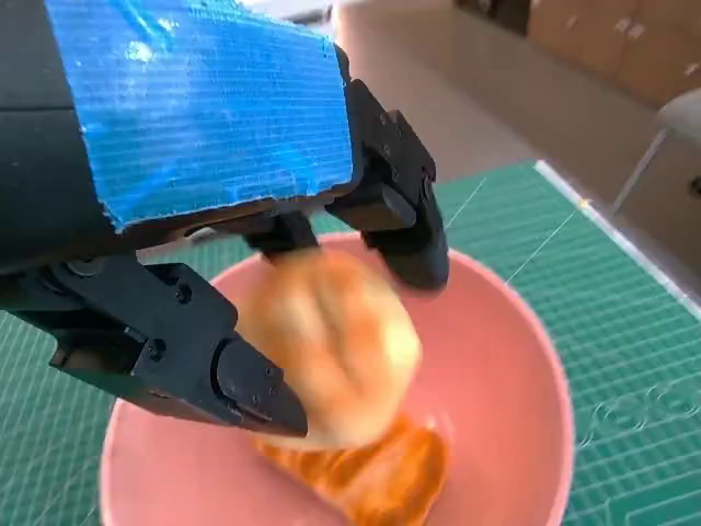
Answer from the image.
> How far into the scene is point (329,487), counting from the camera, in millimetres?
The camera is 206 millimetres from point (329,487).
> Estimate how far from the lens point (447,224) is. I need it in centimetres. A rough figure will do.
I'd say 40 centimetres.
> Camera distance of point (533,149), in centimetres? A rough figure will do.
171 centimetres or so.
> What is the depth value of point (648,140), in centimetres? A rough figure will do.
Point (648,140) sits about 164 centimetres away.
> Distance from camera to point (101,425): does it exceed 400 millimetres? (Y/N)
N
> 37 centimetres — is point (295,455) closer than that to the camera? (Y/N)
Y
